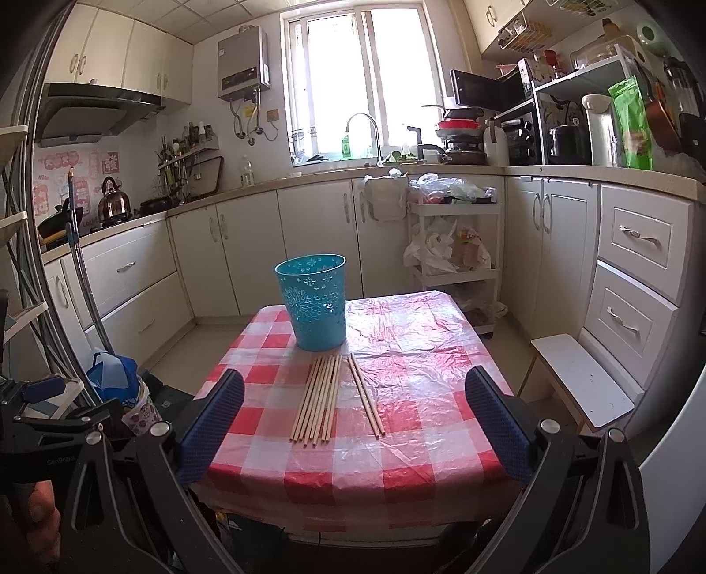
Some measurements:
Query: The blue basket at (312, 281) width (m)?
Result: 0.107 m.
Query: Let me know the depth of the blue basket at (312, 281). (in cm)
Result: 44.4 cm.
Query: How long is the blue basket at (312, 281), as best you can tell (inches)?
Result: 7.7 in.
